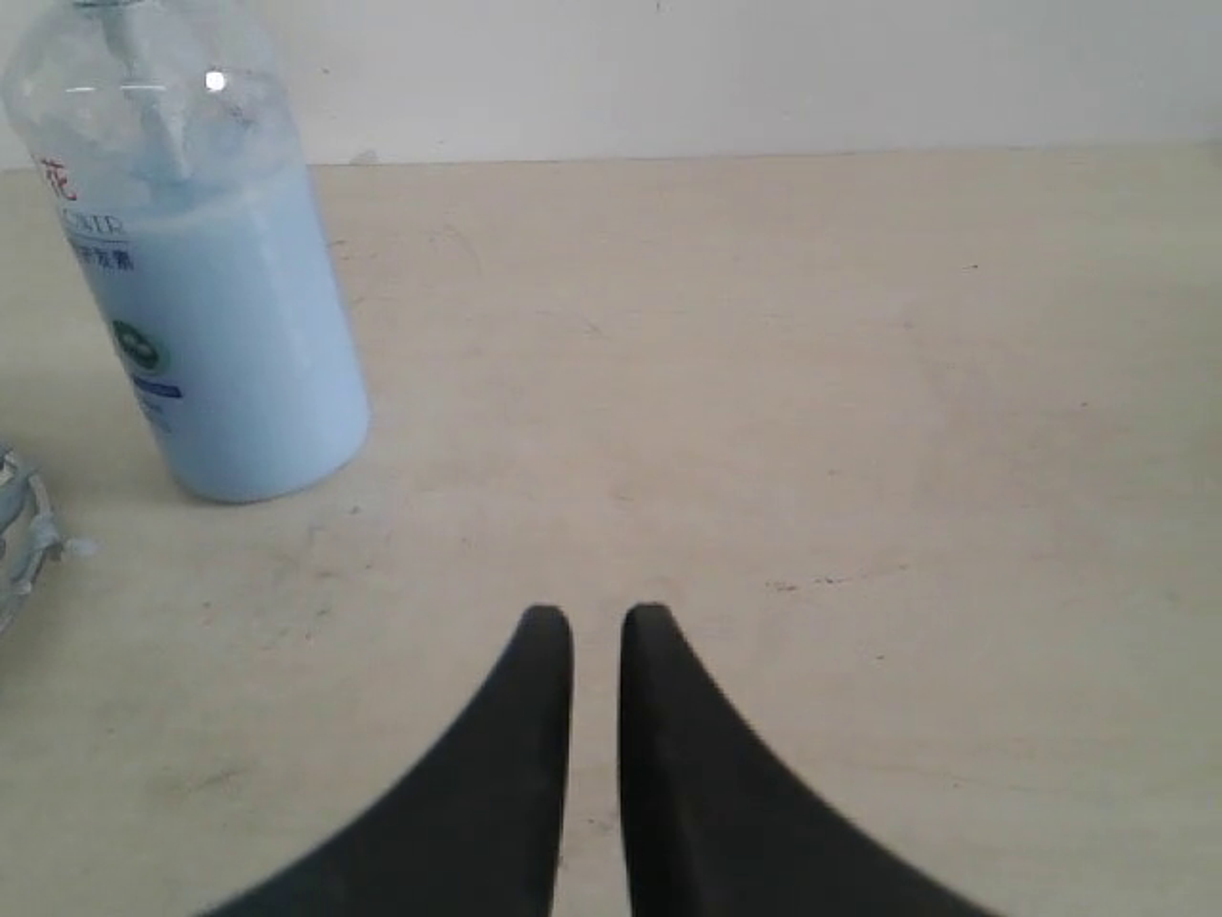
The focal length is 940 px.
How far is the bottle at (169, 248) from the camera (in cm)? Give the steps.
Real size ≈ 8.6 cm
Edge pixels: (87, 286), (310, 185)
Size in the image = √((310 - 87)² + (286 - 185)²) = 245 px
Distance = focal length · real size / size in the image = 940 · 8.6 / 245 = 33.0 cm
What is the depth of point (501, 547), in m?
0.364
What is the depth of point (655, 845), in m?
0.068
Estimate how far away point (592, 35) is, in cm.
60.4
